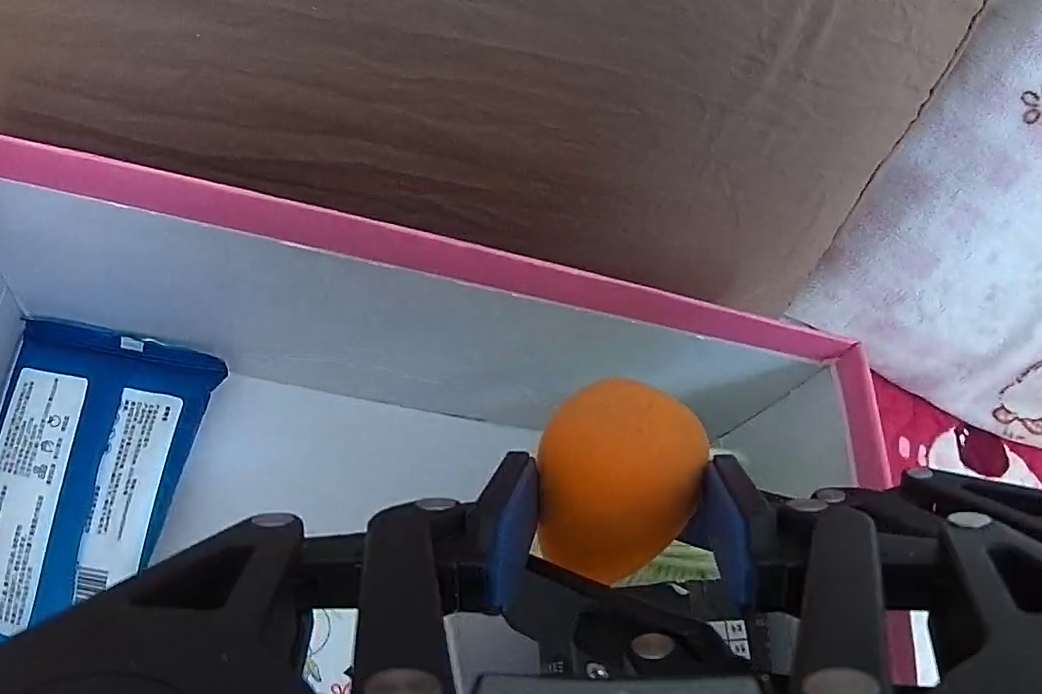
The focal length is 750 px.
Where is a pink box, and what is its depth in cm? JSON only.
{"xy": [390, 360], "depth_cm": 23.6}
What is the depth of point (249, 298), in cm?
20.3
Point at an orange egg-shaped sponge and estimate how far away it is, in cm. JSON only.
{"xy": [623, 455], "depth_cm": 14.3}
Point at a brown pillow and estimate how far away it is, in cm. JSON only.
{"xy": [673, 98], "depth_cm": 20.9}
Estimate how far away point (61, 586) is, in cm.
16.3
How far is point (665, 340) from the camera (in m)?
0.226
